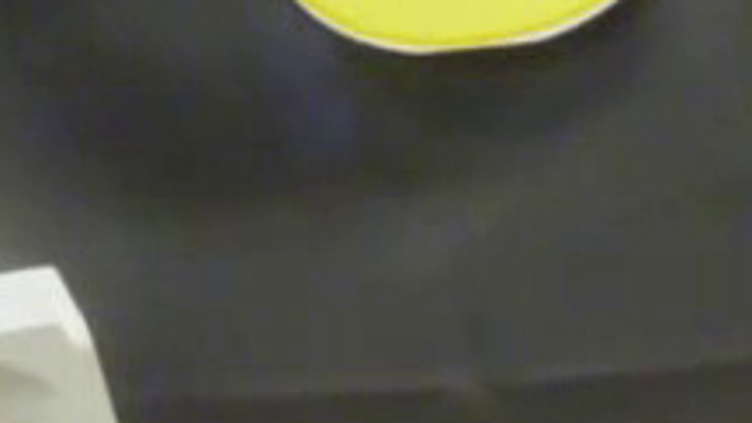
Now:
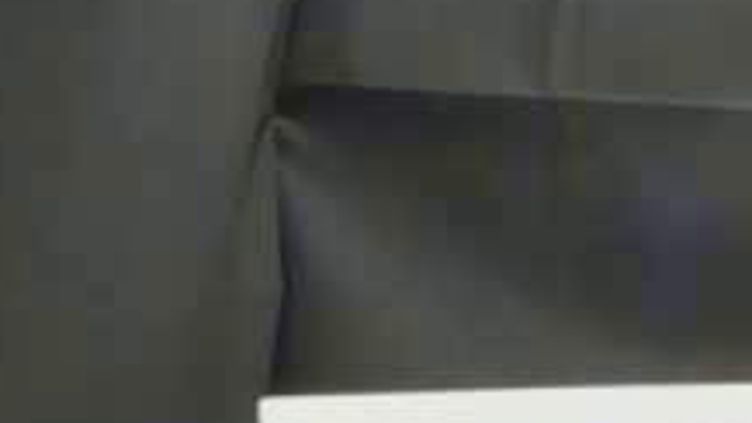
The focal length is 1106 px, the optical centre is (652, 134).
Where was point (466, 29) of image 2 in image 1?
out of view
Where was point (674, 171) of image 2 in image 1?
[135, 21]
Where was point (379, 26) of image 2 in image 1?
out of view
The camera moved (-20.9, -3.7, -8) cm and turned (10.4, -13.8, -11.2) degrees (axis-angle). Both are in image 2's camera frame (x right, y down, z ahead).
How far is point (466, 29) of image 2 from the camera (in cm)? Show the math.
In image 1: out of view, so can't triangulate
Estimated depth ≈ 100.7 cm
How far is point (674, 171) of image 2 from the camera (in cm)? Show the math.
In image 1: (135, 21)
Lens distortion: too large to triangulate
Estimated depth ≈ 93.7 cm
